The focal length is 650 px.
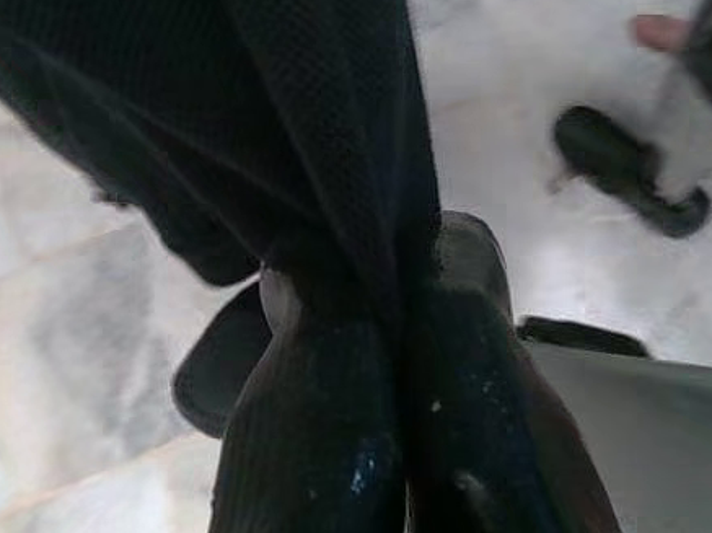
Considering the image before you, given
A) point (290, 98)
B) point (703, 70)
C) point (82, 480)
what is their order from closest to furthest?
1. point (290, 98)
2. point (703, 70)
3. point (82, 480)

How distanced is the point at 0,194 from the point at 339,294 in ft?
2.480

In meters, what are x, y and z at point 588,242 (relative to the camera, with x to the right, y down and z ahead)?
(0.245, -0.026, 0.700)

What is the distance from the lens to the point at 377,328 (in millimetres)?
66

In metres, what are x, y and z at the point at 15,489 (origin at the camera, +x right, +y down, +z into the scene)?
(-0.369, 0.242, 0.700)

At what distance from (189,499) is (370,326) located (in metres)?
0.705

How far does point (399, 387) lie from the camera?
65 mm

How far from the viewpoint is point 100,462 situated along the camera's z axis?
70.1 cm

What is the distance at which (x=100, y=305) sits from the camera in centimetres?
70.4

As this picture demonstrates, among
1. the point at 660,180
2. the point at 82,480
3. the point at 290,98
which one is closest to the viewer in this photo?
the point at 290,98

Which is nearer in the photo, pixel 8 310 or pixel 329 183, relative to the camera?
pixel 329 183

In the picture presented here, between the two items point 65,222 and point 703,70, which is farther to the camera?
point 65,222

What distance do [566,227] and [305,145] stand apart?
2.224ft

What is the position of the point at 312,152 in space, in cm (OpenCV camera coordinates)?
(-0.4, -1.1, 6.0)

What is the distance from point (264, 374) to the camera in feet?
0.203

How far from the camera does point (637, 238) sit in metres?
0.707

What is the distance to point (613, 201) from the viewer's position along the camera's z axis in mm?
704

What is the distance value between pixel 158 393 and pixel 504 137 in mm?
461

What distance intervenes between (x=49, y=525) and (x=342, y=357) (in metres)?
0.768

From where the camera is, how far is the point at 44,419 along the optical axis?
701 millimetres

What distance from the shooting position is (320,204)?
0.069m

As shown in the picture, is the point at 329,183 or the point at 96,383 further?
the point at 96,383

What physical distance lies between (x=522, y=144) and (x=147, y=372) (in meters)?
0.471
